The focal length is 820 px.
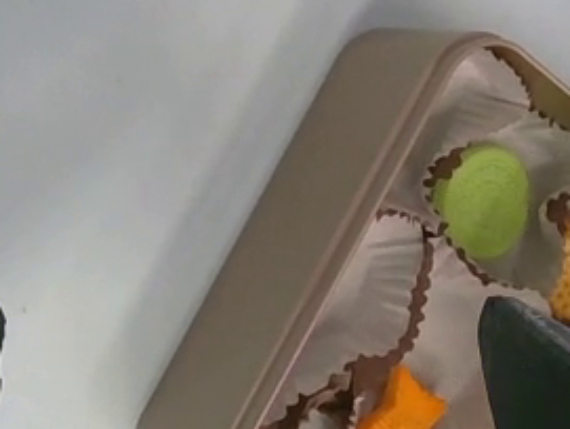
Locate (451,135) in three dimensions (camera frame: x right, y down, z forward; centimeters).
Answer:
(5.7, -2.7, 28.5)

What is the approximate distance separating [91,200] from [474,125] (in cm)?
13.2

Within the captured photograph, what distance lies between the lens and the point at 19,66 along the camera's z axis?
9.26 inches

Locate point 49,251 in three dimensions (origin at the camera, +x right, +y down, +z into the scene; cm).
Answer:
(-7.3, 1.1, 25.2)

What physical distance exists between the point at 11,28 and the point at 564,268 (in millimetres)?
232

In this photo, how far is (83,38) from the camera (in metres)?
0.24

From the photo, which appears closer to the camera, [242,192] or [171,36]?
[171,36]

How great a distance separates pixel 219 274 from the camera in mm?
280

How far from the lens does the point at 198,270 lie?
277 millimetres

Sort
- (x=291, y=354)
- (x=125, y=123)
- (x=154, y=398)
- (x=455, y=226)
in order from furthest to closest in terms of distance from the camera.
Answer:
(x=455, y=226) > (x=154, y=398) > (x=125, y=123) > (x=291, y=354)

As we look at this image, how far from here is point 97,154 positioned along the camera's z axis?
0.25 m

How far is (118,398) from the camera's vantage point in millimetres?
274

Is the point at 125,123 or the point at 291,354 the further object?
the point at 125,123

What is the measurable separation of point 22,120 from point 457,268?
0.16m

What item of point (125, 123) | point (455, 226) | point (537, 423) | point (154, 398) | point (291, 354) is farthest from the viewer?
point (455, 226)

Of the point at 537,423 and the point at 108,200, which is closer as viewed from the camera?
the point at 537,423

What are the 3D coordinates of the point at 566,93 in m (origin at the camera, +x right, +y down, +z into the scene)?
(0.088, -0.038, 0.260)

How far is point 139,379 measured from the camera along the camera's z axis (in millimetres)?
276

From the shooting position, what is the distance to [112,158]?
0.835 feet

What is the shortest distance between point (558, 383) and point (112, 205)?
6.79 inches

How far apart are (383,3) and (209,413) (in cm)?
15.1

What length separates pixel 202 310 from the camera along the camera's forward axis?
278 mm

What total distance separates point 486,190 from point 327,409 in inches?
3.99
